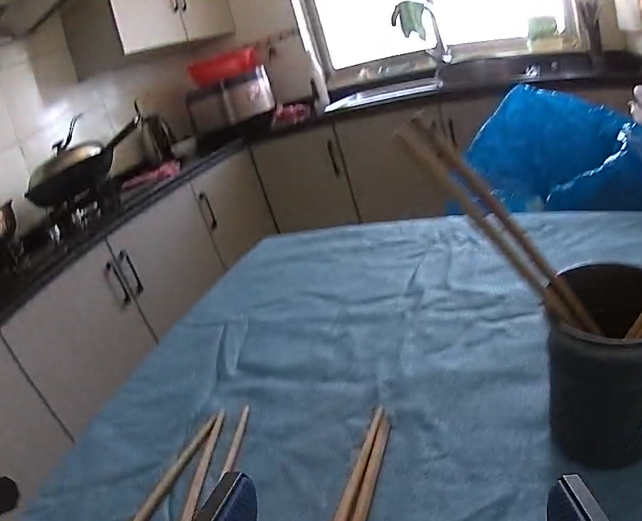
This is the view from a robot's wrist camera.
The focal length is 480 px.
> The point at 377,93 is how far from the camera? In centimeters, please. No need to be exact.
176
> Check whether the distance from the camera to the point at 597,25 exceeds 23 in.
Yes
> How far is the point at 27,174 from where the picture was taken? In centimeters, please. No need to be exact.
147
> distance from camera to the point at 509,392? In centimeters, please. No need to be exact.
31
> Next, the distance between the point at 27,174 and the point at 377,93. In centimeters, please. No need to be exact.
133
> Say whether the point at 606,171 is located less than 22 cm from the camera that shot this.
No
